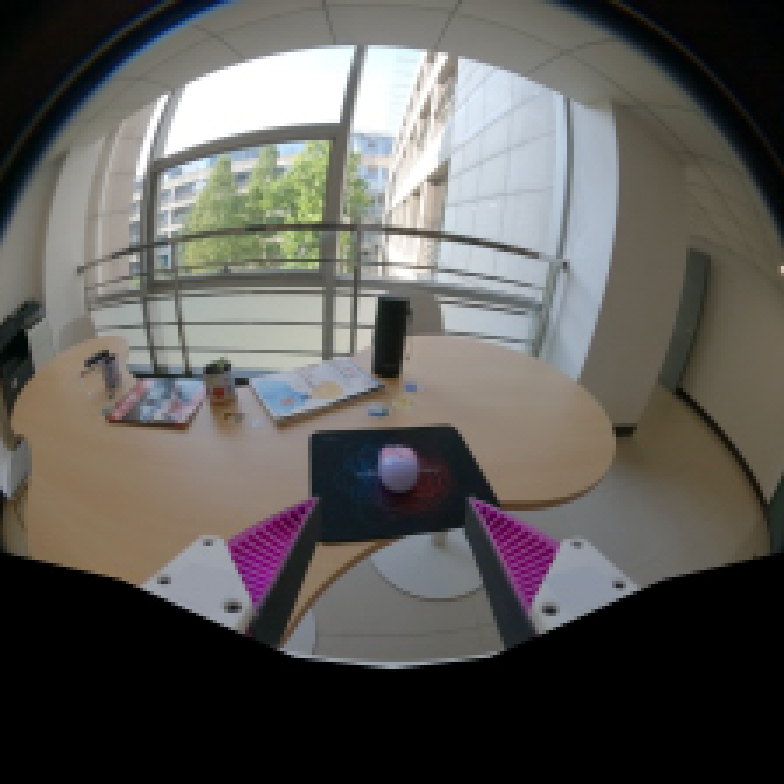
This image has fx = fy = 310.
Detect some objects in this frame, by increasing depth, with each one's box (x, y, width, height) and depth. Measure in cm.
black mouse pad: [308, 427, 189, 115], 43.0 cm
pink computer mouse: [378, 444, 42, 50], 46.3 cm
colorful magazine: [108, 378, 98, 49], 58.6 cm
colorful magazine: [248, 357, 137, 63], 71.3 cm
black cylindrical speaker: [371, 294, 39, 84], 73.2 cm

